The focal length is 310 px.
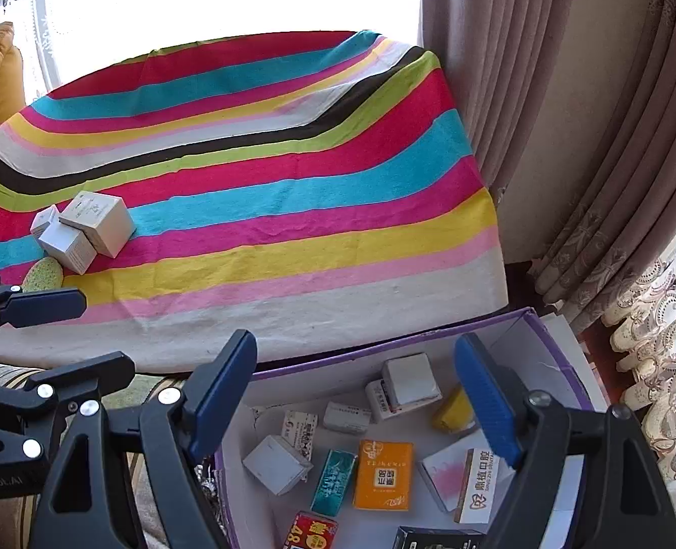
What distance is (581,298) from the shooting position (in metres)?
0.71

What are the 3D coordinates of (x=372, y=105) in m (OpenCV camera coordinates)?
(0.047, -0.241, 0.396)

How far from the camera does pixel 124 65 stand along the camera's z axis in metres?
0.44

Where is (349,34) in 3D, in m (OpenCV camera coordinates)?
(0.016, -0.503, 0.512)

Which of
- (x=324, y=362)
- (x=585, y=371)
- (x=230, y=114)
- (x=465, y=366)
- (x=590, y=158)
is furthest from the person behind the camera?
(x=590, y=158)

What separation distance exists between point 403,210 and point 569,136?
585mm

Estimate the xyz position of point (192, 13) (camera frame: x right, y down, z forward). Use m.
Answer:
(-0.329, -0.549, 0.438)

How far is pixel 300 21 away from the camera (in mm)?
495

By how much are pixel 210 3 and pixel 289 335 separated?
26.93 inches

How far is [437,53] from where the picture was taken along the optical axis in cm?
34.9

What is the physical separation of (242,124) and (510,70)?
46.9cm

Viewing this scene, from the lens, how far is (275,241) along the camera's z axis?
313 mm

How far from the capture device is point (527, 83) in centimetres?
41.2

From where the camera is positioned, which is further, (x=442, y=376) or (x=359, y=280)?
(x=442, y=376)

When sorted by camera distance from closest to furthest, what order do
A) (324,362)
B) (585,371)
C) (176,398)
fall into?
1. (176,398)
2. (324,362)
3. (585,371)

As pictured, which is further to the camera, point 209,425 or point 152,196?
point 152,196

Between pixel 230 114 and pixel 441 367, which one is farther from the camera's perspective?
pixel 230 114

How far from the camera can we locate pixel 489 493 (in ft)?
0.69

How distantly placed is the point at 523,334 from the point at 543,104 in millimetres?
520

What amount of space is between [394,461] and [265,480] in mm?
120

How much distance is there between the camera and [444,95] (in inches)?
12.66

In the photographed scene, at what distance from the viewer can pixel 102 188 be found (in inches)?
14.64

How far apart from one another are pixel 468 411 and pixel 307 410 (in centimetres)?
16.4
